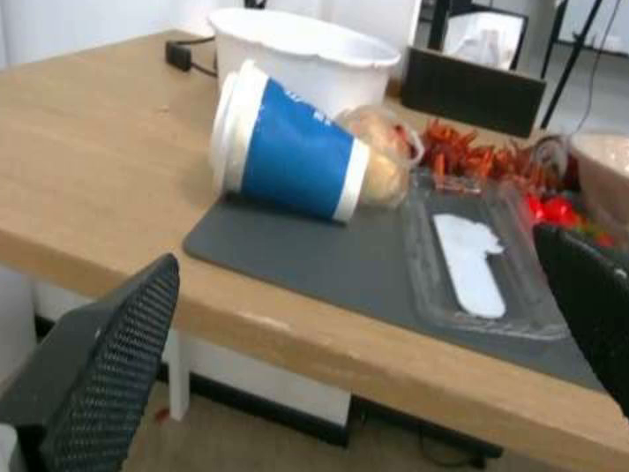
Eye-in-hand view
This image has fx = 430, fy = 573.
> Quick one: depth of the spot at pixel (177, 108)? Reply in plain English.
51.3 cm or so.
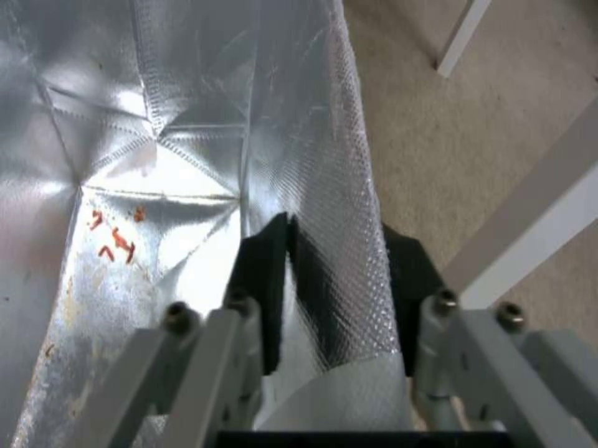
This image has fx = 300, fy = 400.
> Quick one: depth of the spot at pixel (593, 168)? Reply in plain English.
18.1 cm or so.
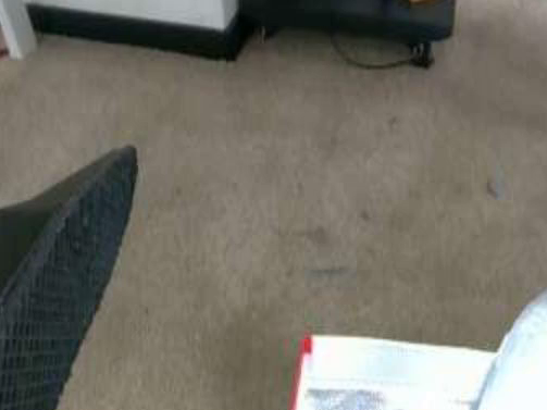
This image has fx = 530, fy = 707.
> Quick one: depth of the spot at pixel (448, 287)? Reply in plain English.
66.0 cm or so.
